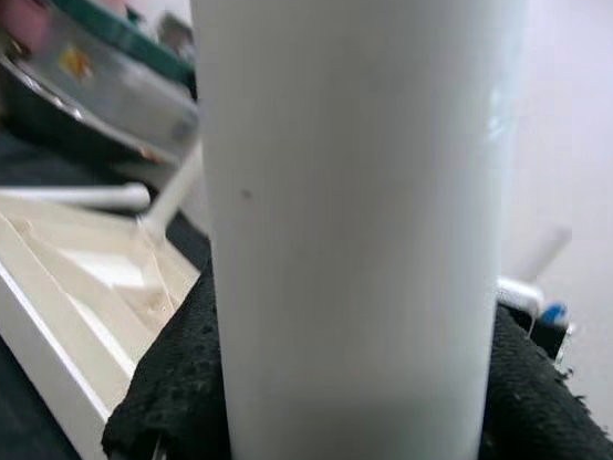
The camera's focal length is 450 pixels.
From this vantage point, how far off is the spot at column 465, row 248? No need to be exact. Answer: 6 cm
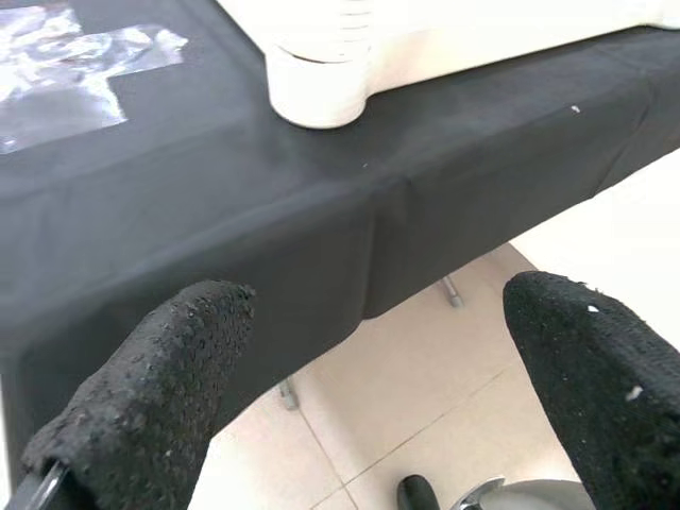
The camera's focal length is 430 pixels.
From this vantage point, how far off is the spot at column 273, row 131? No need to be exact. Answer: 24 cm
